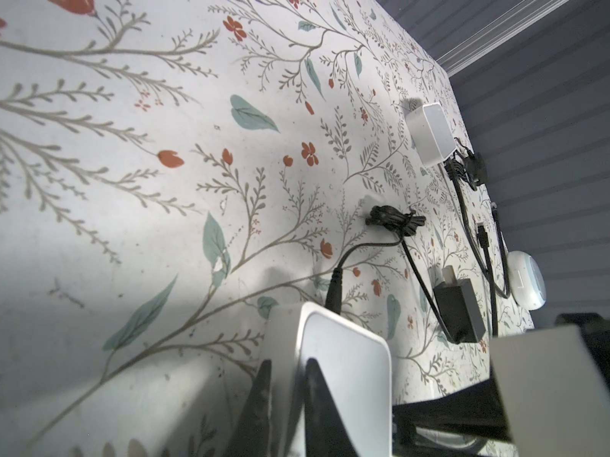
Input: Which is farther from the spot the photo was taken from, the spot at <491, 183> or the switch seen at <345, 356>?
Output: The spot at <491, 183>
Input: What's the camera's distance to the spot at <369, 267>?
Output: 18.9 cm
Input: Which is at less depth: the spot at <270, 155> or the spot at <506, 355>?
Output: The spot at <506, 355>
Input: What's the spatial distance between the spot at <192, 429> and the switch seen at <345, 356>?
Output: 6.5 cm
